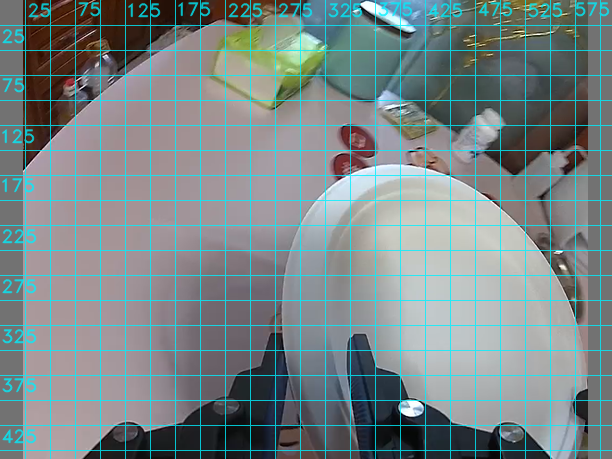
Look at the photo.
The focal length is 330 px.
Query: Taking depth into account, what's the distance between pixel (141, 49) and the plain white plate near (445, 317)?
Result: 185.4 centimeters.
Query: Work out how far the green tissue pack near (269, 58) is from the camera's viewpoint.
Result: 34.8 centimeters.
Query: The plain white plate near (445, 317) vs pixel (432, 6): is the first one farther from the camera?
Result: No.
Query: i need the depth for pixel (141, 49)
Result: 141.0 centimeters.
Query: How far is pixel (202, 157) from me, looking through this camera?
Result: 30.7 centimeters.
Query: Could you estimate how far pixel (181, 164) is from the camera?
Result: 29.3 centimeters.
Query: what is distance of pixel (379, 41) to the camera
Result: 40.4 centimeters.
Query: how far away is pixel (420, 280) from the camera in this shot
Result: 17.6 centimeters.
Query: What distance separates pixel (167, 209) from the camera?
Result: 26.2 centimeters.
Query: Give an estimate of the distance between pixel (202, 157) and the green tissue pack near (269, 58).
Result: 14.7 centimeters.
